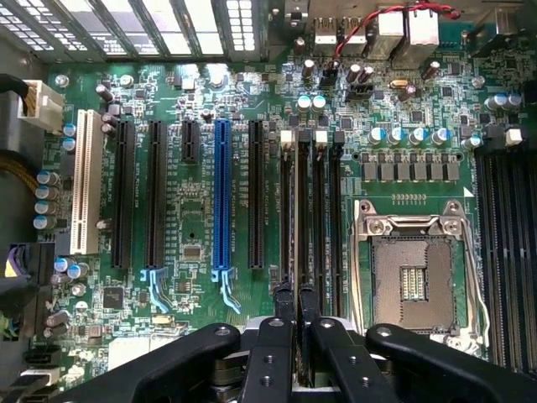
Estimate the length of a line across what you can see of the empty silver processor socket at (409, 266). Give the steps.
True span: about 6.2 cm
Opposite edges: (374, 273), (472, 256)
Span in pixels = sqrt((472 - 374)^2 + (273 - 256)^2) = 99 px
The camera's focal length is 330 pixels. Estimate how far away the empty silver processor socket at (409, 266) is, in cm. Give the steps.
Depth = focal length * true span / span in pixels = 330 * 6.2 / 99 = 20.7 cm
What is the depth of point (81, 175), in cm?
19.1
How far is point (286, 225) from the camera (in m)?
0.201
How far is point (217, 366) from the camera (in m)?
0.096
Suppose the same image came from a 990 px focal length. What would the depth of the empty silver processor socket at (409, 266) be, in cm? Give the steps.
Depth = focal length * true span / span in pixels = 990 * 6.2 / 99 = 62.0 cm
